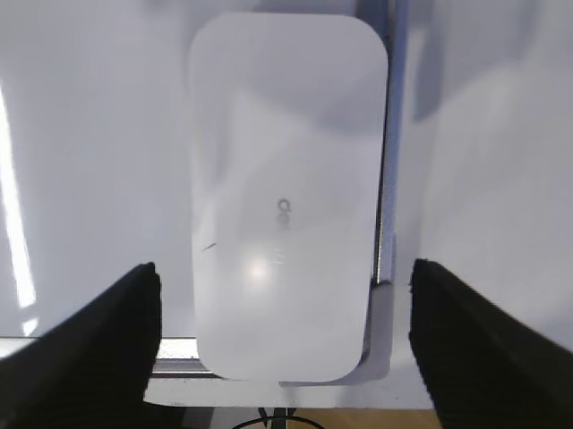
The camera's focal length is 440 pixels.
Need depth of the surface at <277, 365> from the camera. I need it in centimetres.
16.1 cm
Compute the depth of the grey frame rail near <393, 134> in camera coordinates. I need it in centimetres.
16.9 cm
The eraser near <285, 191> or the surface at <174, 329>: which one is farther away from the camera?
the surface at <174, 329>
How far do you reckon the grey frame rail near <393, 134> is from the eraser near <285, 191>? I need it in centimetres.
5.7 cm
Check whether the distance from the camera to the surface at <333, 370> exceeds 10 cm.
yes
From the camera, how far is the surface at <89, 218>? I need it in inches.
7.2 in
